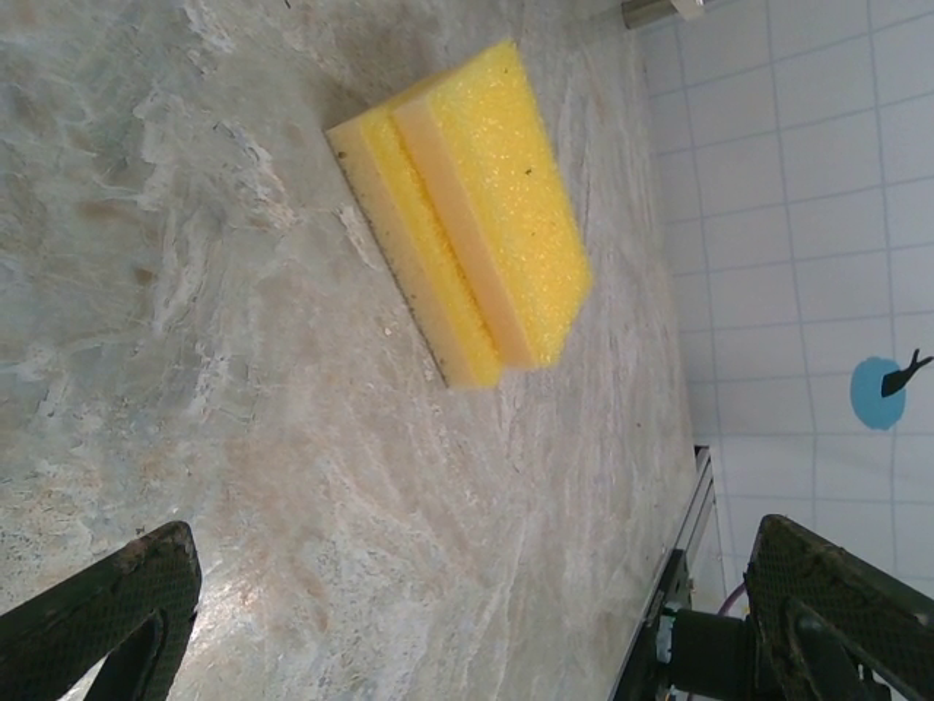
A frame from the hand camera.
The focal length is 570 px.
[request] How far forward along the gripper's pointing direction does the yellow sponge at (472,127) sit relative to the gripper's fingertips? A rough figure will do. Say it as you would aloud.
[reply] fourteen centimetres
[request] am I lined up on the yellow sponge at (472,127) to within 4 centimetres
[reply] no
